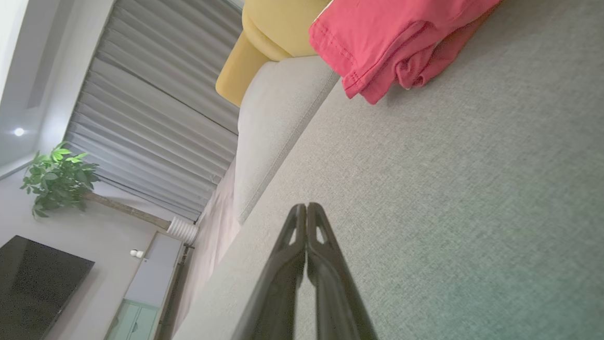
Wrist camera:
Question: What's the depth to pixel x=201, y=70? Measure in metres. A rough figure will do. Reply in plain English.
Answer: The distance between the lens and pixel x=201, y=70 is 3.54 m.

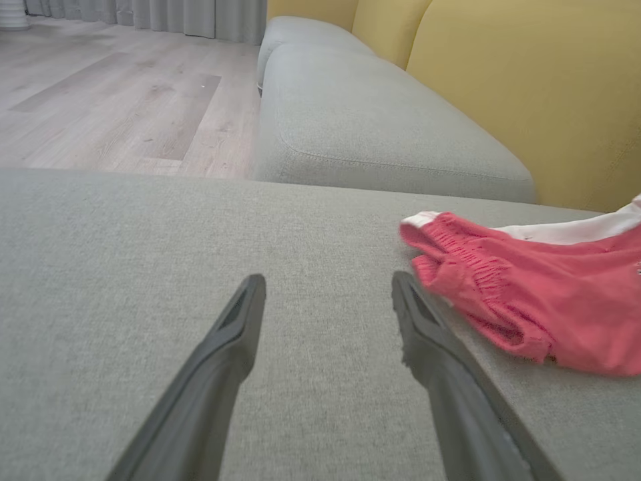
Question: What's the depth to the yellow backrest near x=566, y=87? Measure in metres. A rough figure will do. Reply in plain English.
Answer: The distance between the lens and the yellow backrest near x=566, y=87 is 0.67 m.

